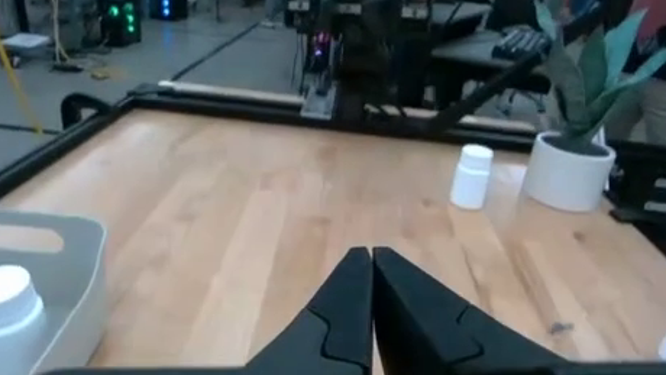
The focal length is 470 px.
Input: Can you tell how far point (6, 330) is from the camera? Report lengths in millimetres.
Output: Roughly 265 mm.
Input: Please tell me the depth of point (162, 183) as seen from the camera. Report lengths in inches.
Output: Roughly 22.5 in.
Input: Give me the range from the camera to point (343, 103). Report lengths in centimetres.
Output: Roughly 79.8 cm.
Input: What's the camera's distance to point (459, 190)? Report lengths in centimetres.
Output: Roughly 58.9 cm.
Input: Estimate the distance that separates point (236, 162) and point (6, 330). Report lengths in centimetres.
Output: Roughly 40.2 cm.
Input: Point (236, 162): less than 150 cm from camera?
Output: Yes.
